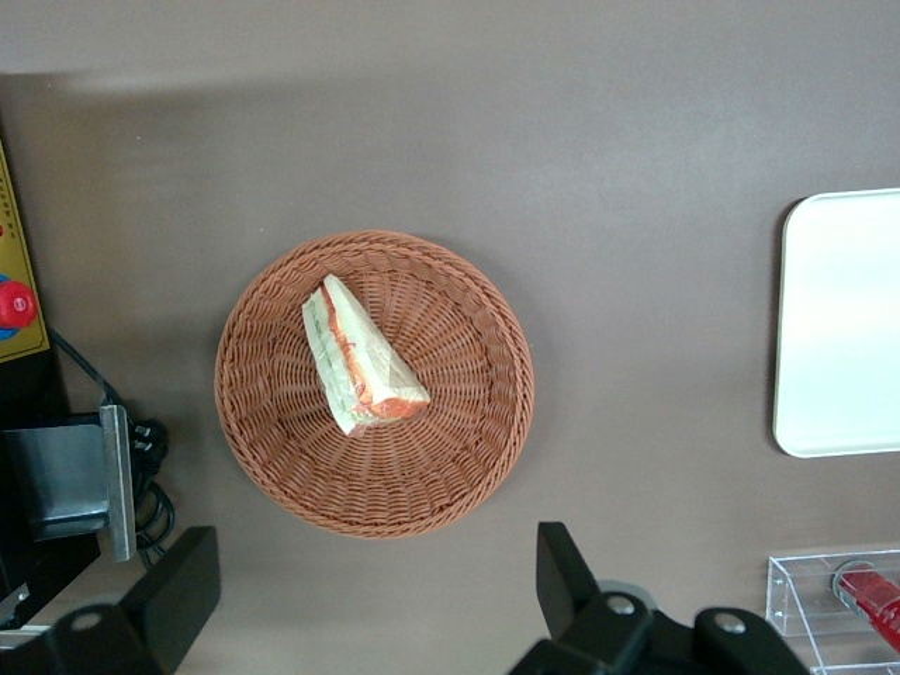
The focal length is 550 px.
left or right for the basket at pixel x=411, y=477 left
Along the approach direction, how far is the basket past the fingertips? I need it in mm. Digits only. 378
